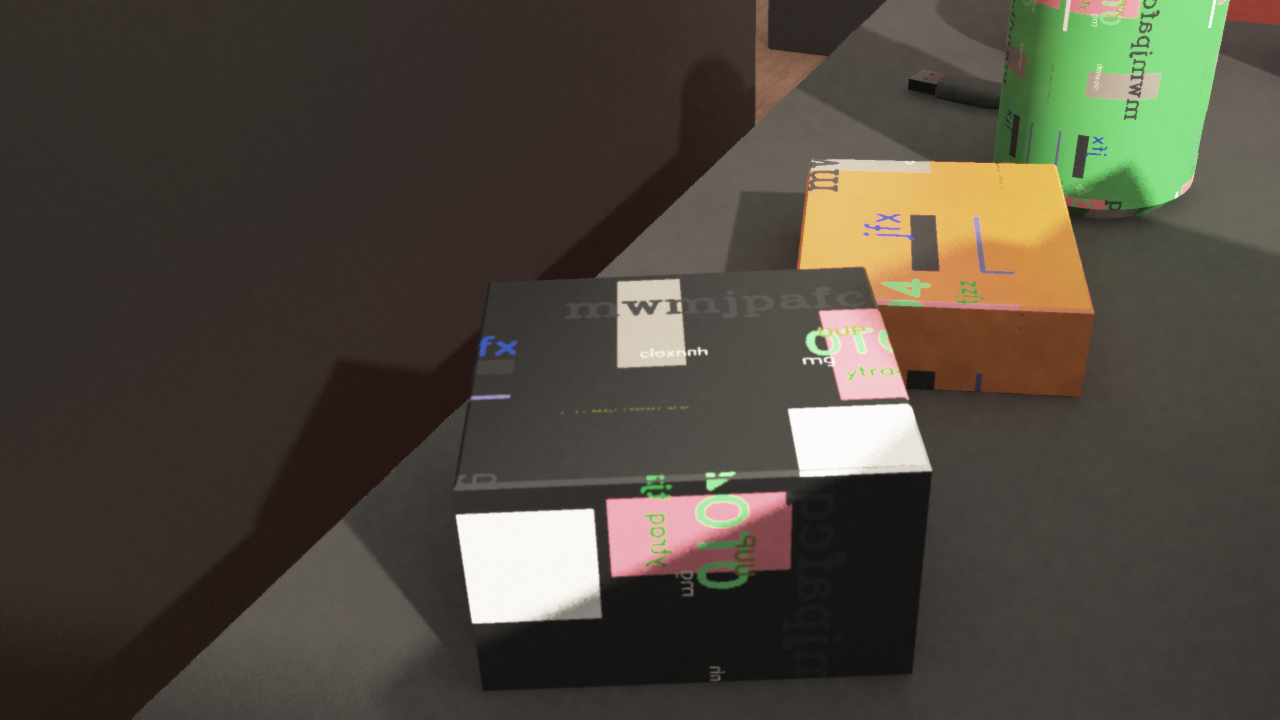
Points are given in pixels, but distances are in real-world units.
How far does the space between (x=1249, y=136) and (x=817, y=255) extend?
21.0cm

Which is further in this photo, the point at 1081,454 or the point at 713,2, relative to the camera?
the point at 713,2

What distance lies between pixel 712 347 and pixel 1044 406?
110 mm

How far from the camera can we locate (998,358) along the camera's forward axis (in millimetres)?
330

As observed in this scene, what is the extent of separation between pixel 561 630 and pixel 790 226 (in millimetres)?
205

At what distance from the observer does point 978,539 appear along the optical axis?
0.949 ft

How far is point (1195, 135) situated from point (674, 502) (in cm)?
25.6

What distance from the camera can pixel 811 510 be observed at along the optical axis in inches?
9.18

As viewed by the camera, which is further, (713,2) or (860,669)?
(713,2)

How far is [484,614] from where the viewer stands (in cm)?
24.6

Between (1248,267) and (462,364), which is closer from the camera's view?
(1248,267)

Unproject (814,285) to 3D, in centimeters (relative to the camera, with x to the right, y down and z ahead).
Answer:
(3.8, -1.6, 28.4)

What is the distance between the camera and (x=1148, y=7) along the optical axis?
372 mm

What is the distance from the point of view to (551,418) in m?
0.246

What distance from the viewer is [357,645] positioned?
0.270 m

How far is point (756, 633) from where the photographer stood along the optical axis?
249 mm

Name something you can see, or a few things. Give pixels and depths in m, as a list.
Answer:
- box [959, 269]: 0.338 m

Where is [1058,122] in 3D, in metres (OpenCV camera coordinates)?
(0.127, -0.072, 0.399)
